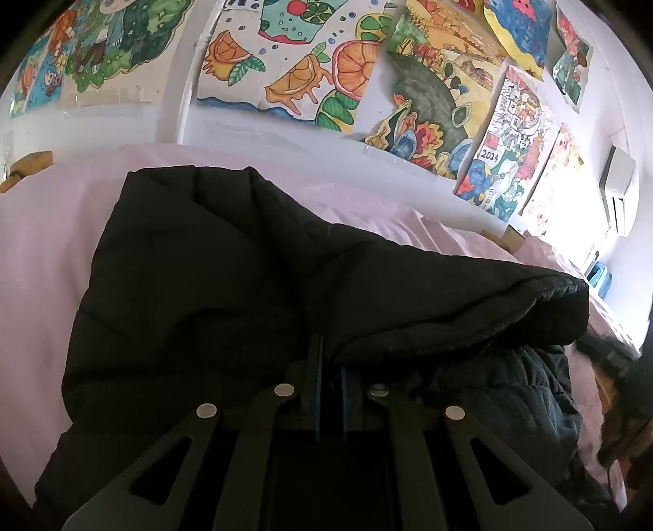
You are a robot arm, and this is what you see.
Check if point (172, 169) is closer to camera than point (171, 389).
Answer:
No.
What is the range offset of point (174, 192) behind point (177, 314) (cm)? No need to be exact.
Answer:
Roughly 5 centimetres.
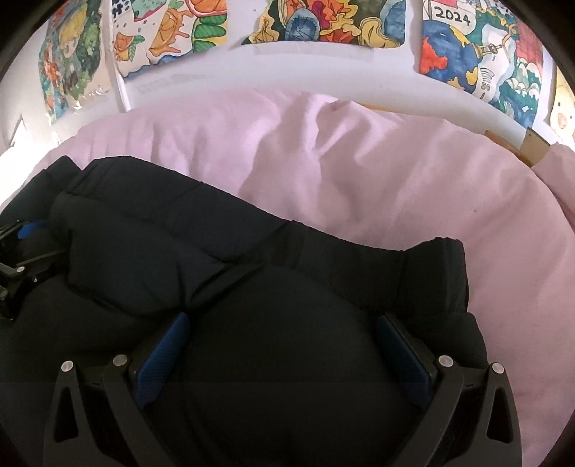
Check if point (413, 204) is closer to camera than point (121, 110).
Answer:
Yes.
What is the range offset of point (254, 104) behind point (170, 364) (cm)? No need to be exact.
Answer:
Roughly 13 centimetres.
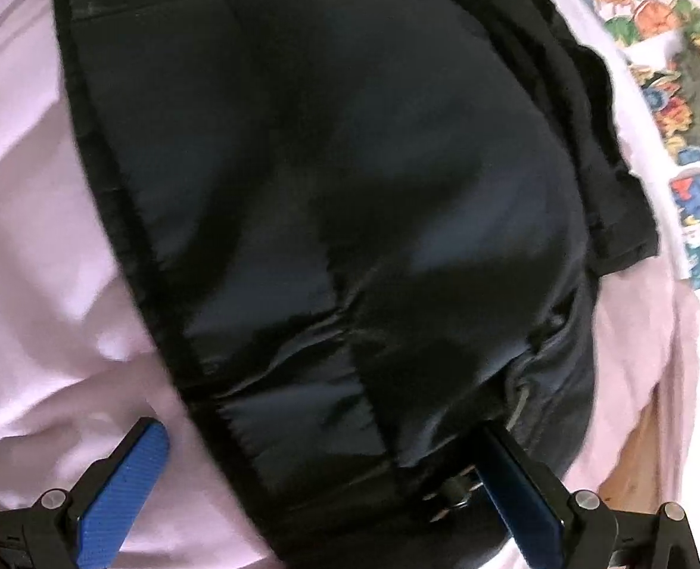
Check if point (242, 498) is closer to camera than point (632, 332).
Answer:
Yes.
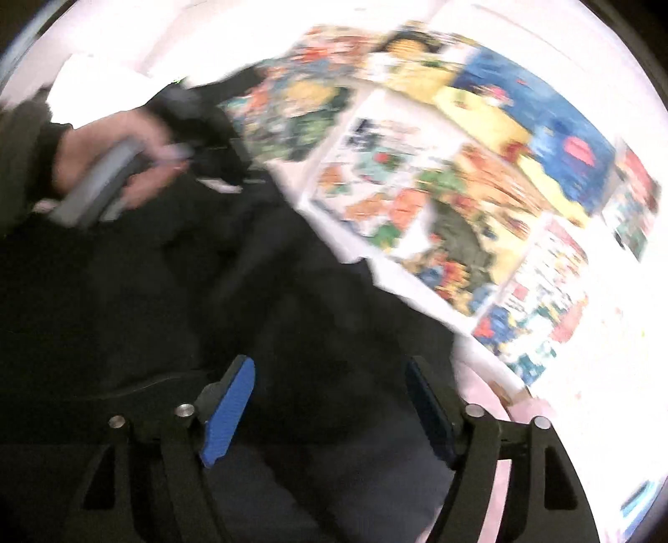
Check if point (472, 392) is closer to camera than point (332, 133).
Answer:
Yes.
